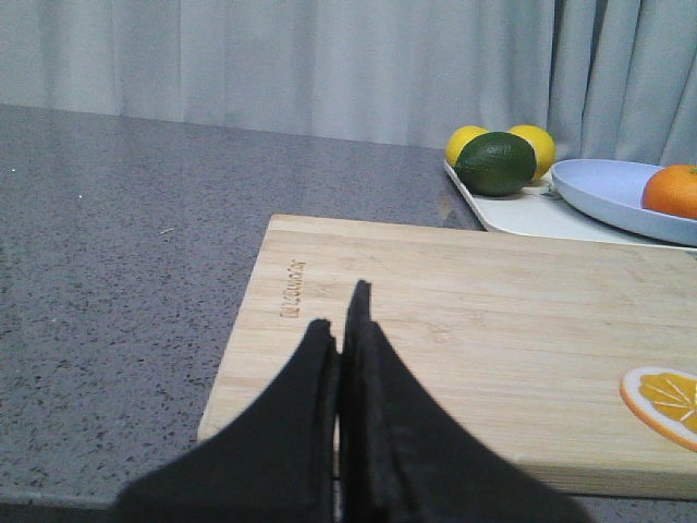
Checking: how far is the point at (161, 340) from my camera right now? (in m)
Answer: 0.274 m
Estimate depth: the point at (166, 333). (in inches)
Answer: 11.1 in
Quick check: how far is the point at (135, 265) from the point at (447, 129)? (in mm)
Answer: 543 mm
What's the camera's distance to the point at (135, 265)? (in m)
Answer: 0.350 m
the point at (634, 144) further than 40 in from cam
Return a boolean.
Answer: false
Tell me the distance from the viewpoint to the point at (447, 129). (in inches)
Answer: 30.7 in
